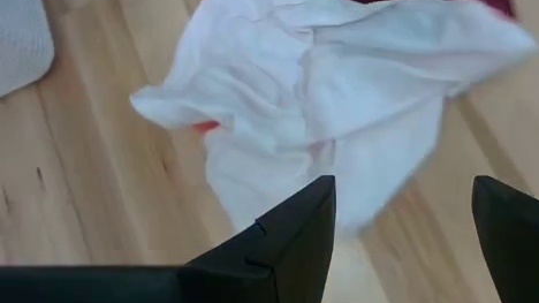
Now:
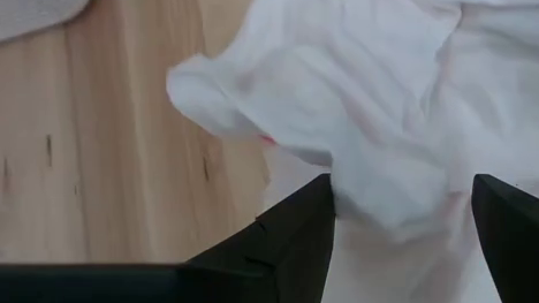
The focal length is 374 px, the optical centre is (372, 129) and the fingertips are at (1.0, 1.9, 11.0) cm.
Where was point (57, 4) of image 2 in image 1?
[27, 70]
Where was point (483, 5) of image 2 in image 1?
[324, 26]
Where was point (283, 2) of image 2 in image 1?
[198, 43]
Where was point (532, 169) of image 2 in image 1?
[366, 117]
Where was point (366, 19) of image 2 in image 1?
[253, 45]
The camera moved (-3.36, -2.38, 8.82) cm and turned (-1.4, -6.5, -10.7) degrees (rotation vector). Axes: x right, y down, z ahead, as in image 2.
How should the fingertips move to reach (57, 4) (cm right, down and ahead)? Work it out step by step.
Match in image 1: (27, 70)
Lens distortion: small
Without the rotation = (27, 70) rotated by (1.4, 6.5, 10.7) degrees = (112, 12)
Shift in x = 112 - 57 = 55 px
Pixels from centre = 112 - 372 = -260 px
Depth = (focal length · move right - pixels from centre · move ahead) / shift = (374 · (-3.36) - (-260) · 8.82) / 55 = (-1256.64 - (-2293.2)) / 55 = 1036.56 / 55 = 18.8 cm
Right of the camera ≈ -16.1 cm
Down from the camera ≈ -6.3 cm
Offset = (right, down, depth) - fingertips = (-16.1, -6.3, 18.8) - (1.0, 1.9, 11.0) = (-17.1, -8.2, 7.8) cm
Is that point where the fingertips would close? no
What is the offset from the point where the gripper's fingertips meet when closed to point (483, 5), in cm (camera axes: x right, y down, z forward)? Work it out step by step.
Match in image 1: (324, 26)
Lens distortion: small
Without the rotation = (324, 26) rotated by (1.4, 6.5, 10.7) degrees = (387, 13)
Shift in x = 387 - 483 = -96 px
Pixels from centre = 387 - 372 = 15 px
Depth = (focal length · move right - pixels from centre · move ahead) / shift = (374 · (-3.36) - 15 · 8.82) / (-96) = (-1256.64 - 132.3) / (-96) = -1388.94 / (-96) = 14.5 cm
Right of the camera = (x - centre x) · depth / focal length = (483 - 372) · 14.5 / 374 = 4.3 cm
Down from the camera = (y - centre y) · depth / focal length = (5 - 129) · 14.5 / 374 = -4.8 cm
Offset = (right, down, depth) - fingertips = (4.3, -4.8, 14.5) - (1.0, 1.9, 11.0) = (3.3, -6.7, 3.5) cm
Is that point where the fingertips would close? no
